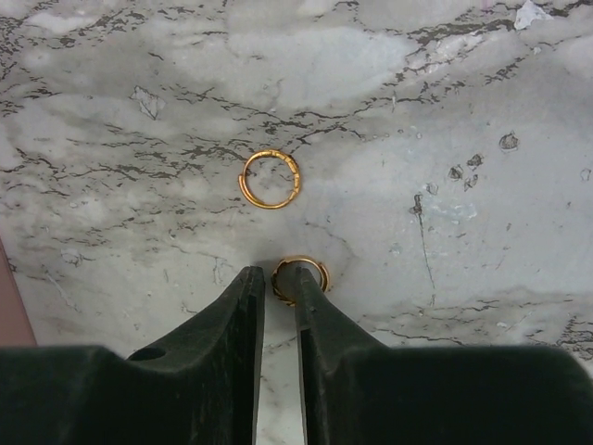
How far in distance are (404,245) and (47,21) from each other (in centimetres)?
14.2

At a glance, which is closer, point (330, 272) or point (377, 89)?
point (377, 89)

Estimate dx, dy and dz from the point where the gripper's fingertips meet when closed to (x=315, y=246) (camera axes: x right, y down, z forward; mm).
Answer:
(14, -11, -2)

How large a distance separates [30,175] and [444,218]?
0.151 metres

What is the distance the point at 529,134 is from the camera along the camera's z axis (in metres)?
0.131

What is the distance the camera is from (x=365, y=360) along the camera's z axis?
0.107 feet

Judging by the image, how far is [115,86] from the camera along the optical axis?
134 mm

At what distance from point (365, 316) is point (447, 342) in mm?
34

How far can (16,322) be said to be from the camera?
0.530 ft

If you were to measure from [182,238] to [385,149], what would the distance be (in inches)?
3.16

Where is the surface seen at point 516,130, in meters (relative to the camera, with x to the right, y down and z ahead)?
(0.072, -0.030, 0.131)

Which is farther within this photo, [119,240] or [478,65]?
[119,240]

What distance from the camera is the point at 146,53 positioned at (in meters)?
0.131

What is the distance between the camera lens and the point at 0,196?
149 millimetres

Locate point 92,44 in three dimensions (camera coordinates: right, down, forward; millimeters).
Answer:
(-67, -58, 131)

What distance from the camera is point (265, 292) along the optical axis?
15.4 cm

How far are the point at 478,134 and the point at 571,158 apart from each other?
0.032m

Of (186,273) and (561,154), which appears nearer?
(561,154)

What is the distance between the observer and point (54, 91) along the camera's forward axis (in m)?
0.136

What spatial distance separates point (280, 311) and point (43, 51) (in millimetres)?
123

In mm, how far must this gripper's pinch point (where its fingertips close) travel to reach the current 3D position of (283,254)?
8

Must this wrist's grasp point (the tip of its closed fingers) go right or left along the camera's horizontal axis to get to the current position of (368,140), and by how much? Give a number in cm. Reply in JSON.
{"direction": "right", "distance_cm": 3.1}

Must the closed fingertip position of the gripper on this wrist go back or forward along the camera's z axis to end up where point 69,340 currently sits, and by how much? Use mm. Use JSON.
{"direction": "forward", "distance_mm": 19}

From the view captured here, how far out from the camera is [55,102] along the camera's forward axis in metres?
0.137

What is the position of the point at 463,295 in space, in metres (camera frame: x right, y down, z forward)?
(0.062, 0.027, 0.150)
